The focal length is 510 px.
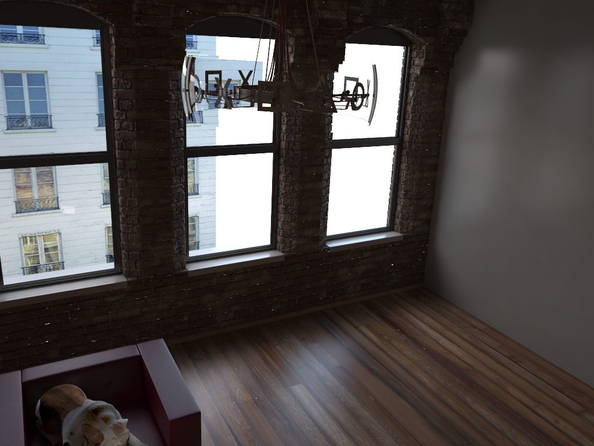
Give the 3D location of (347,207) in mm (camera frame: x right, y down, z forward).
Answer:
(532, 88, 5391)

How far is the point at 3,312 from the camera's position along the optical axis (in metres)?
3.87

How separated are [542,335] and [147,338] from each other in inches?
139

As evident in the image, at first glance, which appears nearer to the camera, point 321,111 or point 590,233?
point 321,111

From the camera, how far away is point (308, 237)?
504 centimetres

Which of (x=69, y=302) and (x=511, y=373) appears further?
(x=511, y=373)

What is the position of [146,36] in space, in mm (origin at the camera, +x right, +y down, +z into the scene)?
(-1112, -1198, 3796)

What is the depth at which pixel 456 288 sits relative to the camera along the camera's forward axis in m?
5.55

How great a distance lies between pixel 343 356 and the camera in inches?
179

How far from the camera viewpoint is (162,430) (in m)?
3.03

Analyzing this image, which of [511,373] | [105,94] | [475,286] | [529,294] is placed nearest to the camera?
[105,94]

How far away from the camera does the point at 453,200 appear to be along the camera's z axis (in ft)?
17.9

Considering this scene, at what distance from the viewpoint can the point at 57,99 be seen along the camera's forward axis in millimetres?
3835

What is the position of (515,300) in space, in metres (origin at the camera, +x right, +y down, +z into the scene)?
(2.08, 0.96, 4.88)

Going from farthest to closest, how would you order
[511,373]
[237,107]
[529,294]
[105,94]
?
1. [529,294]
2. [511,373]
3. [105,94]
4. [237,107]

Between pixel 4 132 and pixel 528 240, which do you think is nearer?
pixel 4 132

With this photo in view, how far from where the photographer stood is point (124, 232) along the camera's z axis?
4.22m

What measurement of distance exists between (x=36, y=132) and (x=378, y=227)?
11.4ft

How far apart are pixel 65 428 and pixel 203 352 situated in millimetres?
1754

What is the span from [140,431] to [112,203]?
185cm

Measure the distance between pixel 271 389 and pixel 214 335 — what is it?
3.11 feet

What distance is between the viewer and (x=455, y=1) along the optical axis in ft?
15.9

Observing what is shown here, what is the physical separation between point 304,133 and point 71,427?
9.68 ft
